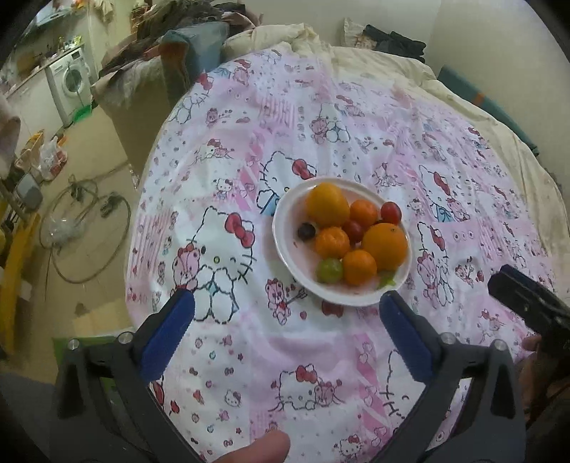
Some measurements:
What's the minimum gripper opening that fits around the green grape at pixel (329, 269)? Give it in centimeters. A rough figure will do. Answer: Roughly 3 centimeters.
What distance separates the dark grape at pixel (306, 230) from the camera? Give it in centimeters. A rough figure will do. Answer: Depth: 28 centimeters.
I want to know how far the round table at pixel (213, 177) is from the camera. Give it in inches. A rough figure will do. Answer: Its depth is about 11 inches.
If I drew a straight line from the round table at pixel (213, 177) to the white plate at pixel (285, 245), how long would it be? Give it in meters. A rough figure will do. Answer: Roughly 0.14 meters.
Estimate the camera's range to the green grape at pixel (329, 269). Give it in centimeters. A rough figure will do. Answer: Depth: 24 centimeters.
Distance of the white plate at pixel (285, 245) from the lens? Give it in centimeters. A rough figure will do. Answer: Somewhere near 26 centimeters.
